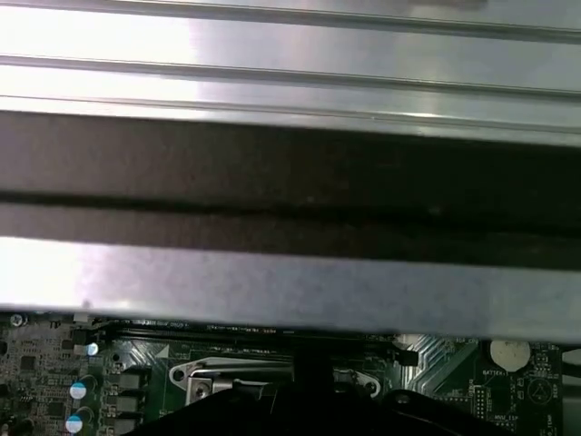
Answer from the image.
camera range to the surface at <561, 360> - 0.179 meters.
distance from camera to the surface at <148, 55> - 0.209 meters.
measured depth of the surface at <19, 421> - 0.173 meters.
